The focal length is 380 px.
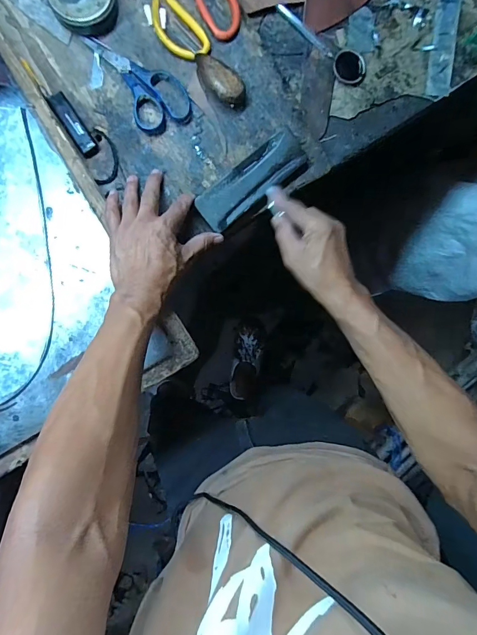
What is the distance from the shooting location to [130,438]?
303mm

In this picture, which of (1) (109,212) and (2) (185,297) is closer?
(1) (109,212)

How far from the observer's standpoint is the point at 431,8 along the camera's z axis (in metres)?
0.498

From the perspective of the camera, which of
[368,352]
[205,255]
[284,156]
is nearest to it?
[368,352]

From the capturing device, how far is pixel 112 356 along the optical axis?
0.326m

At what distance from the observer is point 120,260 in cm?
41.7

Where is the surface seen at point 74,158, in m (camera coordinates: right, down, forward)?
(-0.193, -0.187, 0.443)

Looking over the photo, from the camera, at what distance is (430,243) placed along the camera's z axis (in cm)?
85.8

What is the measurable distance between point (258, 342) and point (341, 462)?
0.882 m

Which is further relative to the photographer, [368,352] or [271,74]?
[271,74]

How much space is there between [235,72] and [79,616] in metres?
0.537

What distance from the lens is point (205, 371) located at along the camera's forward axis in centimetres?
136.0

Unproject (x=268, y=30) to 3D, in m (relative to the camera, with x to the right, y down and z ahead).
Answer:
(0.039, -0.375, 0.492)

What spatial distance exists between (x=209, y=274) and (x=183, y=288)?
102mm

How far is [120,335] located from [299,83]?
0.405 meters

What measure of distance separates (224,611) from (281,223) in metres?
0.375

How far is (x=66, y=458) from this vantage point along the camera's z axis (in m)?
0.252

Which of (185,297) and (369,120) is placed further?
(185,297)

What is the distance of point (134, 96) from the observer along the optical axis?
46.6 centimetres

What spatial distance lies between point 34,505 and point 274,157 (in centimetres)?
43.1

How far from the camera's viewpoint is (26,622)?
187mm

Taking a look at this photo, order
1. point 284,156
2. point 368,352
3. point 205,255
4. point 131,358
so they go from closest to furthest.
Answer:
point 131,358 < point 368,352 < point 284,156 < point 205,255

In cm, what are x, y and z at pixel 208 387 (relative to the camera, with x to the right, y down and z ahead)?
(-10.9, 25.1, 135.4)
